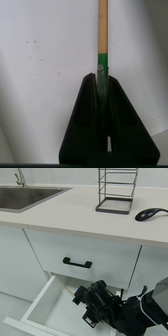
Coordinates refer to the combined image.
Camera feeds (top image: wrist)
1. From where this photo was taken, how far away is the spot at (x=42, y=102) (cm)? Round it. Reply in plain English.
Looking through the camera, the spot at (x=42, y=102) is about 21 centimetres away.
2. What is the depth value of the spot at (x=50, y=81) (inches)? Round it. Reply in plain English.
The spot at (x=50, y=81) is at a depth of 8 inches.
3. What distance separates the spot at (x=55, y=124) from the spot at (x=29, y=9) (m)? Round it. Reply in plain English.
The segment joining the spot at (x=55, y=124) and the spot at (x=29, y=9) has a length of 0.16 metres.
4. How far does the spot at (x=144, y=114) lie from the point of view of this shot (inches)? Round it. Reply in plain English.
From the viewpoint of this photo, the spot at (x=144, y=114) is 9 inches away.
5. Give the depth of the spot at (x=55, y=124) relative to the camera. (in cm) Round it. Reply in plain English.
In this image, the depth of the spot at (x=55, y=124) is roughly 21 centimetres.
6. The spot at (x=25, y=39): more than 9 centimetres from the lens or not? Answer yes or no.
Yes
